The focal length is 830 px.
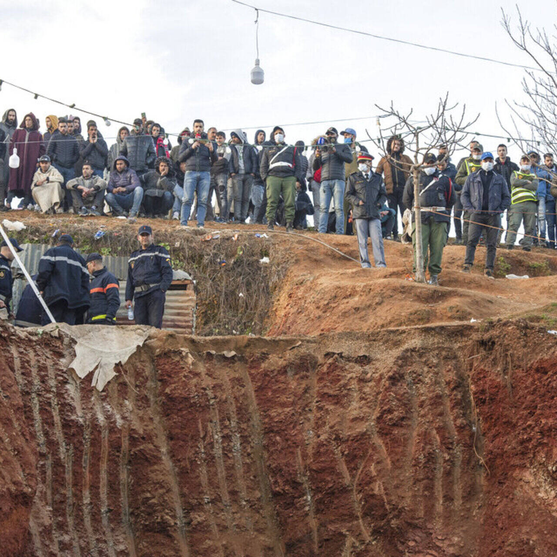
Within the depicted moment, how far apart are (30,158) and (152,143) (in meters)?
2.50

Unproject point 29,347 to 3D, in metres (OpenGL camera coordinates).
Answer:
(-2.63, -0.73, -8.75)

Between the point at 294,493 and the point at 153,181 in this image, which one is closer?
the point at 294,493

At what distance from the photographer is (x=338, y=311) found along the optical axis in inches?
497

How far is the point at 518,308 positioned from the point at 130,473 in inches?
247

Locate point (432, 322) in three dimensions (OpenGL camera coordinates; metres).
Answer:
(2.14, -0.61, -11.51)

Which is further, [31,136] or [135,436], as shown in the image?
[31,136]

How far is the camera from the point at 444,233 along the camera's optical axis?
14023 mm

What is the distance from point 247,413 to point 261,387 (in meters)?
0.33

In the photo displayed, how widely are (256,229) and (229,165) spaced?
1.47 metres

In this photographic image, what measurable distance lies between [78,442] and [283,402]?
2324 mm

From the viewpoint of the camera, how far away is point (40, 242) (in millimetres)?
15617

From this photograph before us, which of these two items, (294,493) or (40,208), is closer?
(294,493)

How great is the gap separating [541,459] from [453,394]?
3.85ft

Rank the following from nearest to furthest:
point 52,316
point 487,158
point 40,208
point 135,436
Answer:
1. point 135,436
2. point 52,316
3. point 487,158
4. point 40,208

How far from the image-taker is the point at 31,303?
36.4 ft

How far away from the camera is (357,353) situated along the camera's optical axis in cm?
973

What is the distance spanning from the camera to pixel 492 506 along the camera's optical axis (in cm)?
910

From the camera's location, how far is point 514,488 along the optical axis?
909 cm

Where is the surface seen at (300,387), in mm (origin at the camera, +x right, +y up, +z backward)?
(249, -1260, -9562)

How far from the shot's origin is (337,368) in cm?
962

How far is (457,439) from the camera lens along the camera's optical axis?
9352mm

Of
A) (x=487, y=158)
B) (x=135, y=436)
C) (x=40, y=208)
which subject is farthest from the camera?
(x=40, y=208)
